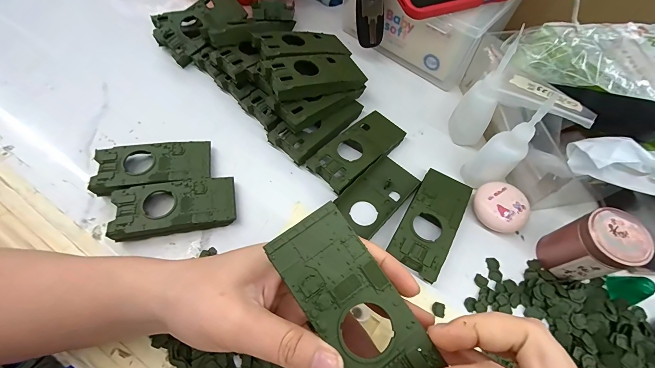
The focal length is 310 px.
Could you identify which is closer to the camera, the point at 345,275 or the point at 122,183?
the point at 345,275

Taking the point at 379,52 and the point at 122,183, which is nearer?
the point at 122,183

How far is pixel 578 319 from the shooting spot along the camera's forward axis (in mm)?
253

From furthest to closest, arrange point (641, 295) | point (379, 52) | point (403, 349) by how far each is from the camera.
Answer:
point (379, 52)
point (641, 295)
point (403, 349)

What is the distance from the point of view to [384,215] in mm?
298

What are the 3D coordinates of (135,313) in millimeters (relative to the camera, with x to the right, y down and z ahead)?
(-109, 74, 178)

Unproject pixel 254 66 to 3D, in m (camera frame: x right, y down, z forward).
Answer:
(-0.078, -0.126, 0.335)

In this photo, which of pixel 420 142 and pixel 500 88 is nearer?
pixel 500 88

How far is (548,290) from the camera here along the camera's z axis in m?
0.26

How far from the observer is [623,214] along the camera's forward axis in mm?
237

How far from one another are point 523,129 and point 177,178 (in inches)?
12.14

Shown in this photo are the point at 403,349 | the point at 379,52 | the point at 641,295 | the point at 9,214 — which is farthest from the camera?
the point at 379,52

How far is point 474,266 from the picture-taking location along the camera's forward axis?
0.28 meters

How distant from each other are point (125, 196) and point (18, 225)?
0.332ft

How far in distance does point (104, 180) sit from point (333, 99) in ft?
0.76

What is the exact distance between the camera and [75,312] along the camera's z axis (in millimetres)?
185

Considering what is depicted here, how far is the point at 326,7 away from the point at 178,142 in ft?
0.99

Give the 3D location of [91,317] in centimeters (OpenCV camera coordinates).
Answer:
(-14.1, 8.0, 18.7)

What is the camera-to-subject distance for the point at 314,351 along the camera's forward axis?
0.15 metres

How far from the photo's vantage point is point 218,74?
1.168 ft

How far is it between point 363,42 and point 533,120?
215 mm

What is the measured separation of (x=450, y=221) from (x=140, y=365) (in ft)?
0.90

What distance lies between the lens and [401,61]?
1.307 feet
